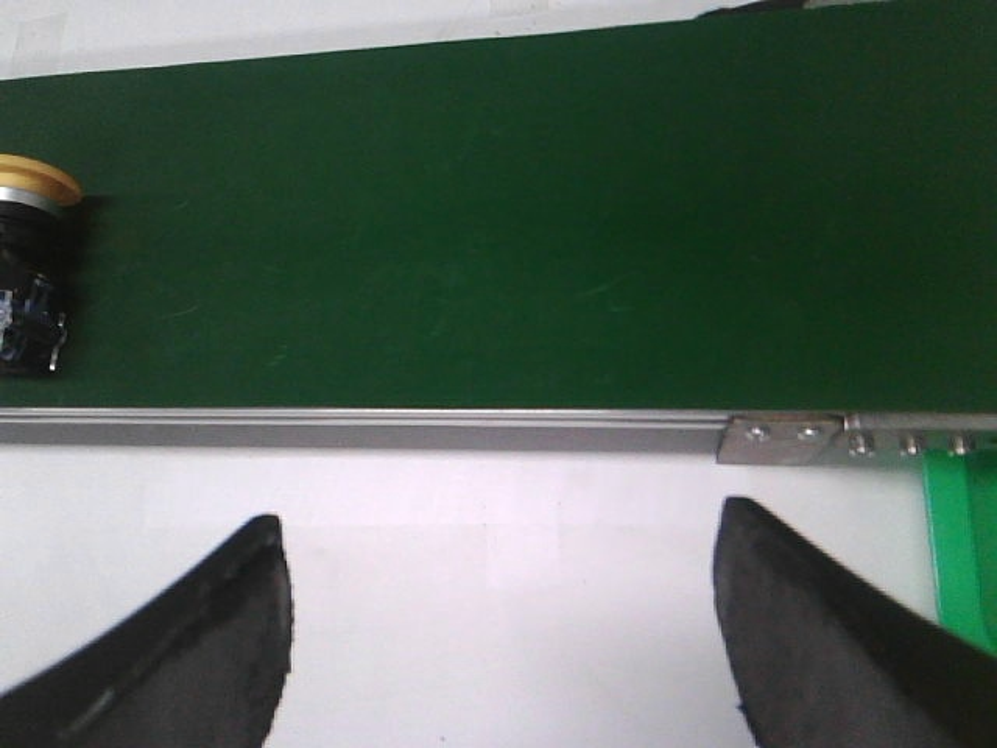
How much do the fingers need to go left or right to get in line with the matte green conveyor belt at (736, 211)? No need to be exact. Estimate: 0.08 m to the right.
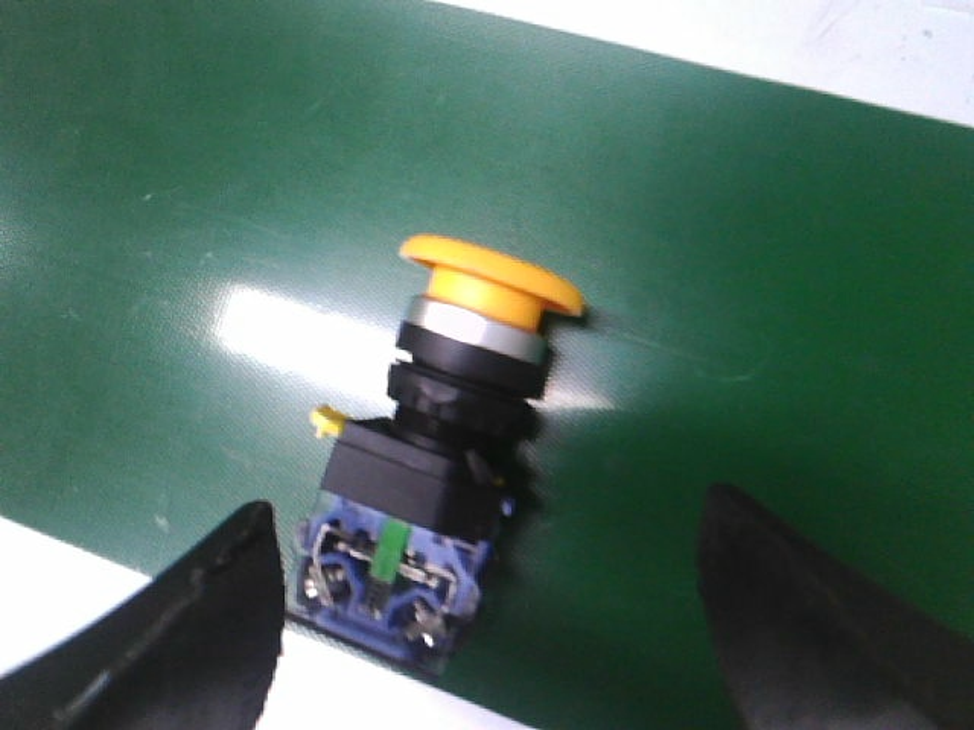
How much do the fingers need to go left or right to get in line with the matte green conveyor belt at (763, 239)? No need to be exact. Estimate: 0.06 m to the right.
